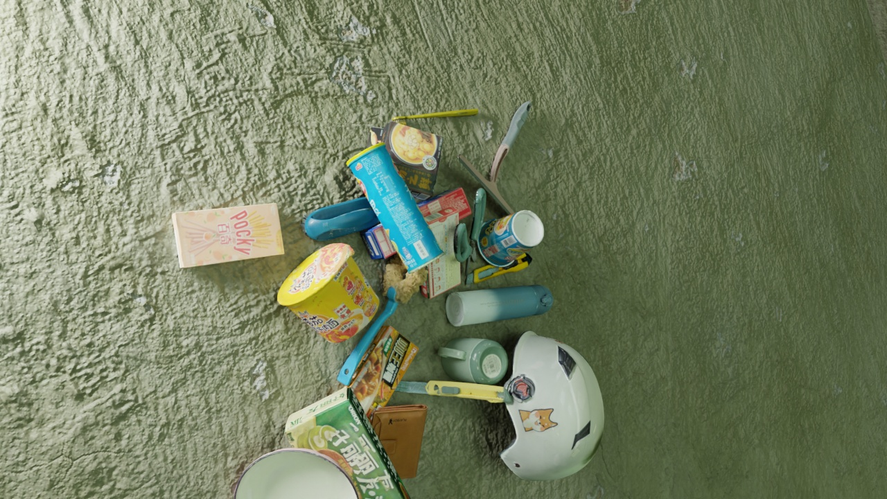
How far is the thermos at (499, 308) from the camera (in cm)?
122.1
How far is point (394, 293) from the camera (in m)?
1.068
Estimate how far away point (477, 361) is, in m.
1.111
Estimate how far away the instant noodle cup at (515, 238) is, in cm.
121.0
